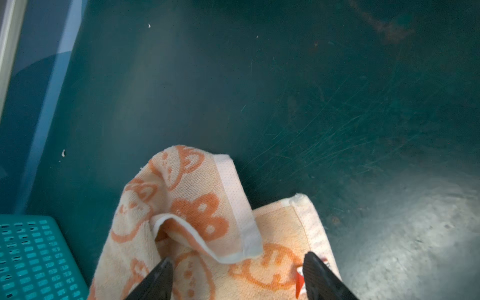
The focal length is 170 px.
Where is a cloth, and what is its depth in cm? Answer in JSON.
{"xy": [185, 217], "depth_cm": 14.3}
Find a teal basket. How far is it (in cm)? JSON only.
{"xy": [55, 270], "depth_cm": 23.5}
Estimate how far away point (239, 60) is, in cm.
16.2
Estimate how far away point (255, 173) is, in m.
0.16
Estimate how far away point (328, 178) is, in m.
0.13
